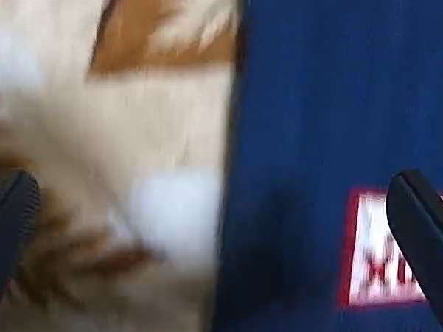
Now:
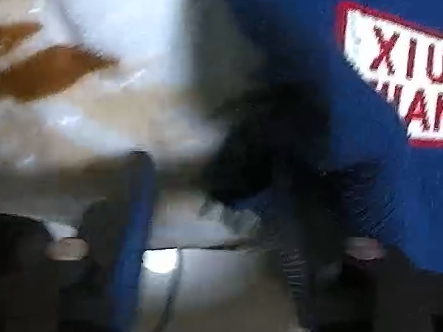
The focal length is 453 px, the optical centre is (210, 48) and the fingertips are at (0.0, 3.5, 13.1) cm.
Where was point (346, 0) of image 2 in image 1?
[358, 188]
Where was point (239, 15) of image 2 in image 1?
[255, 221]
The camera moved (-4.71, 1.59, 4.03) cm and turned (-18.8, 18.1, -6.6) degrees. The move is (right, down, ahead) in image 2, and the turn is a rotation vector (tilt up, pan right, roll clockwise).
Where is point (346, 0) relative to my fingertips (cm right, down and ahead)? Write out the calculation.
In image 1: (358, 188)
Lens distortion: large, but it has little effect on this depth
Without the rotation = (358, 188) rotated by (18.8, -18.1, 6.6) degrees = (199, 38)
Parallax in x = 199 − 346 = -147 px
Pixels from centre = 199 − 210 = -11 px
Depth = (focal length × move right − pixels from centre × move ahead) / parallax = (453 × (-4.71) − (-11) × 4.03) / (-147) = (-2133.63 − (-44.33)) / (-147) = -2089.3 / (-147) = 14.2 cm
Right of the camera ≈ 4.4 cm
Down from the camera ≈ -1.6 cm
From the fingertips = (right, down, depth) − fingertips = (4.4, -1.6, 14.2) − (0.0, 3.5, 13.1) = (4.4, -5.1, 1.1) cm
Is that point where the fingertips would close? no
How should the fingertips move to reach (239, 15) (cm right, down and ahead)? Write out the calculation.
In image 1: (255, 221)
Lens distortion: large, but it has little effect on this depth
Without the rotation = (255, 221) rotated by (18.8, -18.1, 6.6) degrees = (100, 62)
Parallax in x = 100 − 239 = -139 px
Pixels from centre = 100 − 210 = -110 px
Depth = (focal length × move right − pixels from centre × move ahead) / parallax = (453 × (-4.71) − (-110) × 4.03) / (-139) = (-2133.63 − (-443.3)) / (-139) = -1690.33 / (-139) = 12.2 cm
Right of the camera = (x − centre x) × depth / focal length = (239 − 210) × 12.2 / 453 = 0.8 cm
Down from the camera = (y − centre y) × depth / focal length = (15 − 48) × 12.2 / 453 = -0.9 cm
From the fingertips = (right, down, depth) − fingertips = (0.8, -0.9, 12.2) − (0.0, 3.5, 13.1) = (0.8, -4.4, -0.9) cm
Is that point where the fingertips would close? no
